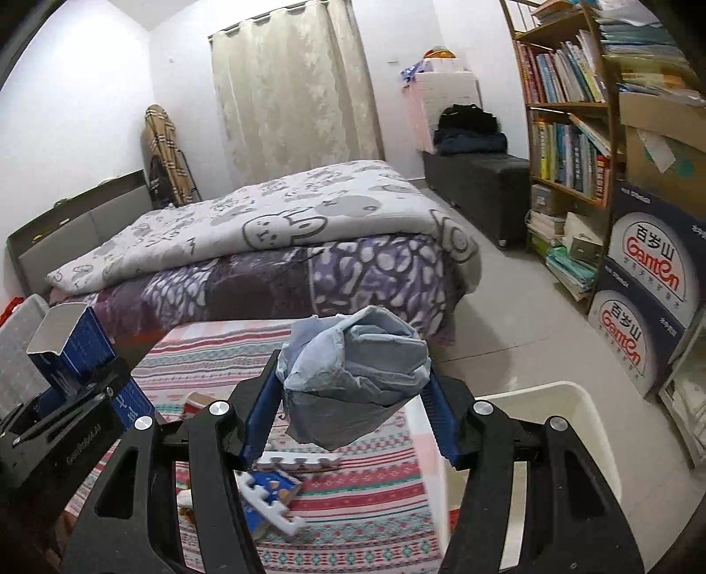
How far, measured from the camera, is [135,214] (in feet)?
5.56

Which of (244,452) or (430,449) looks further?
(430,449)

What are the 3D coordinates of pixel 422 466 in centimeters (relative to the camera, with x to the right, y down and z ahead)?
(7.7, 19.6, 24.7)

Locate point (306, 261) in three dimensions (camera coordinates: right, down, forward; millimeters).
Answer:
(-97, -56, 562)

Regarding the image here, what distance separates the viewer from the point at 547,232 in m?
0.87

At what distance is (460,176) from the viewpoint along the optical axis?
4.603 ft

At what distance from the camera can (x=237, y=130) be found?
84.58 inches

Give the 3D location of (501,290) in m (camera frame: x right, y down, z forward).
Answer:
(0.555, 0.007, 0.912)

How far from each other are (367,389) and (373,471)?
0.776ft

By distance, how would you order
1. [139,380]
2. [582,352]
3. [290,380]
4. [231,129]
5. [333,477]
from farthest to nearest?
[231,129], [582,352], [139,380], [333,477], [290,380]

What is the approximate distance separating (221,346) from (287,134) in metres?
2.34

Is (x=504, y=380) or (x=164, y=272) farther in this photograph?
(x=164, y=272)

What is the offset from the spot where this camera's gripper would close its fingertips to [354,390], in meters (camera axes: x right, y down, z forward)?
(-0.001, -0.002, -0.041)

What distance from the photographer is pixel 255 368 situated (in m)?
0.42

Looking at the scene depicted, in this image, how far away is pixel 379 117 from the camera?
6.870ft

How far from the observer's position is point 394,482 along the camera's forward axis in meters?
0.24

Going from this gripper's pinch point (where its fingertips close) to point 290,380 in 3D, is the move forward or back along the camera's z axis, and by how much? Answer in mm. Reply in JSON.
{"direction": "back", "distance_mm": 40}

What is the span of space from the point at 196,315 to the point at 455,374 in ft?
2.22

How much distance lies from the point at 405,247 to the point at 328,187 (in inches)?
24.58

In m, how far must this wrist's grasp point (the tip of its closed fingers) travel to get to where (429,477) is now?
0.21

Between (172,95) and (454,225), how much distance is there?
3.14m

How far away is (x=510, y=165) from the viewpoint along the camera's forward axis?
0.99 m

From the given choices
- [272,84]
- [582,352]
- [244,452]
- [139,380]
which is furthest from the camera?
[272,84]

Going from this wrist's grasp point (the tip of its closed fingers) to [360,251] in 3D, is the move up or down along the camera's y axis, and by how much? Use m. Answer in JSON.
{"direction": "up", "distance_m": 0.112}

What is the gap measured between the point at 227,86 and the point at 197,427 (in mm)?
2949

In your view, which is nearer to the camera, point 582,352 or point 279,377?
point 279,377

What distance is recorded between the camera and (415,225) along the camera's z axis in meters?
0.55
